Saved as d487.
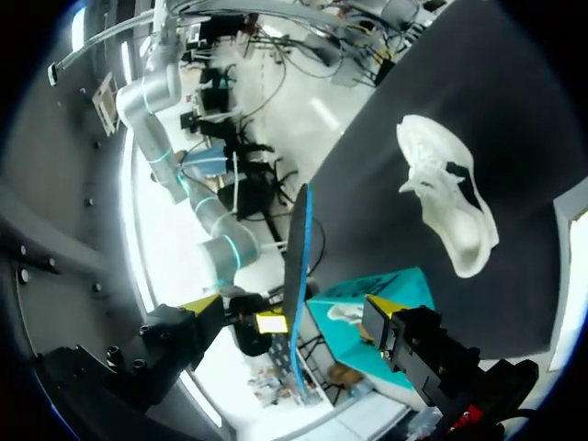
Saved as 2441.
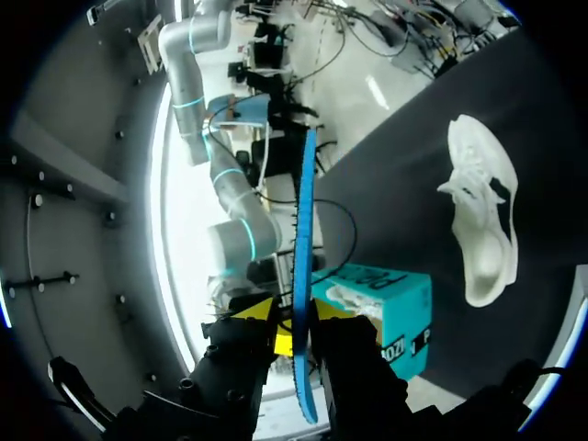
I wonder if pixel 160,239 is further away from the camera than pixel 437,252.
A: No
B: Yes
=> B: Yes
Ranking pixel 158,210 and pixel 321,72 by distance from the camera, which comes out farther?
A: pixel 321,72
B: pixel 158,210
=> B: pixel 158,210
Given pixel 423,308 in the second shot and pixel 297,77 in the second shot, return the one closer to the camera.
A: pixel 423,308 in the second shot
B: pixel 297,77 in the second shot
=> A: pixel 423,308 in the second shot
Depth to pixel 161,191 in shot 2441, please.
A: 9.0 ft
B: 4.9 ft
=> A: 9.0 ft
